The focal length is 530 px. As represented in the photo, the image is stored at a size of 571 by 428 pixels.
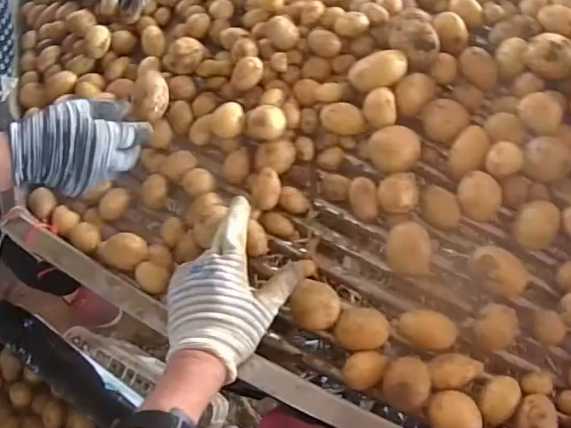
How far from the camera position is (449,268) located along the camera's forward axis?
21.04 inches

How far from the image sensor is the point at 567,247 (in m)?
0.528

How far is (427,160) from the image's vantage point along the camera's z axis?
0.583 m

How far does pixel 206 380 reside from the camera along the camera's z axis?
404 mm

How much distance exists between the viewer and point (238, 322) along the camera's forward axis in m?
0.454

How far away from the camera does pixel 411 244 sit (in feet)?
1.707

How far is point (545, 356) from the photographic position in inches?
19.32

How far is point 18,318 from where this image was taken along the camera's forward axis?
0.746 m
